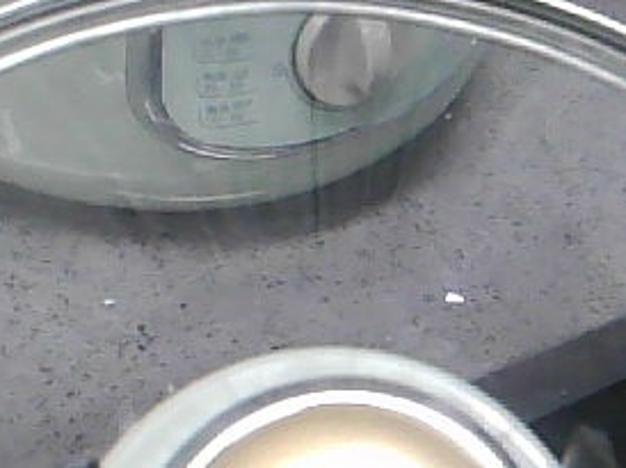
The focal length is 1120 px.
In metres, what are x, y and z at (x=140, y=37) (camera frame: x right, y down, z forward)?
(-0.047, -0.053, 0.312)

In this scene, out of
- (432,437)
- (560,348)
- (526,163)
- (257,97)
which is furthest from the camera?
(526,163)

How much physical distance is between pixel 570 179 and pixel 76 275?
18.8cm

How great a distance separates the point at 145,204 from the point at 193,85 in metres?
0.059

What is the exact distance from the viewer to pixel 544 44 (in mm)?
198

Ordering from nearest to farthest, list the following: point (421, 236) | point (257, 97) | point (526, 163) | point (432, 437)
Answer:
point (432, 437)
point (257, 97)
point (421, 236)
point (526, 163)

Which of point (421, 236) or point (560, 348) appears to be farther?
point (421, 236)

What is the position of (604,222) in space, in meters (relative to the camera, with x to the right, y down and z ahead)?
(0.108, -0.004, 0.414)

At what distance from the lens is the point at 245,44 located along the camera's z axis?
0.318 m

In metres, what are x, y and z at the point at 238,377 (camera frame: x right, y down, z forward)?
(-0.008, 0.015, 0.119)

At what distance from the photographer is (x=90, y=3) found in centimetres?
18.5

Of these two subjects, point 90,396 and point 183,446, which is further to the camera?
point 90,396

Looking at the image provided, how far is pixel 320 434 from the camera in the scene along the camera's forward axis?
0.369 feet

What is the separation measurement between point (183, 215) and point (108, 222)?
2.6cm

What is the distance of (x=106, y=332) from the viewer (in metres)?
0.362

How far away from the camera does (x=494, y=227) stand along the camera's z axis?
40.9cm

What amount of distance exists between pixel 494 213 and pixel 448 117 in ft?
0.176

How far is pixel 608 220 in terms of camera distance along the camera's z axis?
0.415 m

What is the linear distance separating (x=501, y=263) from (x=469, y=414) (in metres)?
0.286

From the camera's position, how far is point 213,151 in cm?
34.9

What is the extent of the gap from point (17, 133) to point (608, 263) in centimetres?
20.7

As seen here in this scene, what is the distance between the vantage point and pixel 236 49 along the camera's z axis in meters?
0.320

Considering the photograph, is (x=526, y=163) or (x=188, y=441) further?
(x=526, y=163)
